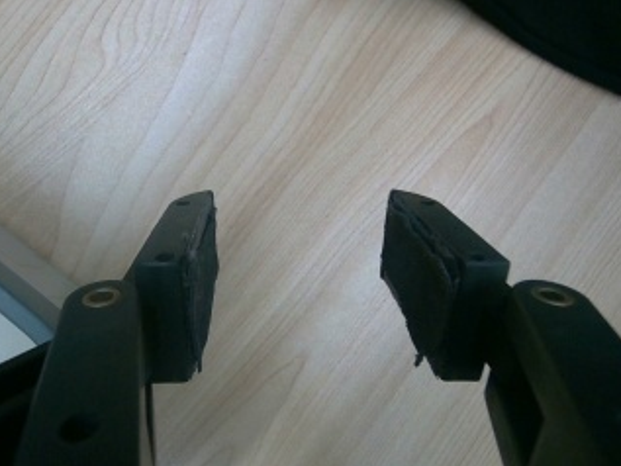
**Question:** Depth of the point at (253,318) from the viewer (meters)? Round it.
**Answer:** The depth is 0.18 m.

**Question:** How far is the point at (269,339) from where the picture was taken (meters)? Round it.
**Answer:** Maybe 0.18 m.

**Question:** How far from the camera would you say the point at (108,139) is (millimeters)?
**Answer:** The camera is 179 mm from the point at (108,139).

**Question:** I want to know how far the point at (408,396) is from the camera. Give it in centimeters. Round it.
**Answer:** 19 cm, roughly.

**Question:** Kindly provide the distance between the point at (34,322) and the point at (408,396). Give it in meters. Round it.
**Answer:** It comes to 0.15 m.

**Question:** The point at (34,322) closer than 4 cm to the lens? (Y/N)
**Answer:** N

